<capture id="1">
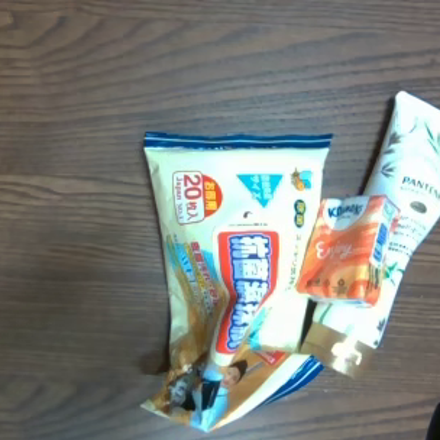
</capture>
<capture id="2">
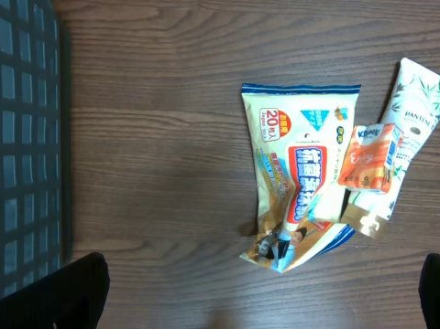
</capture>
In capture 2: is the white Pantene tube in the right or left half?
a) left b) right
b
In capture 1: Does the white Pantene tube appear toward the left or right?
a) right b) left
a
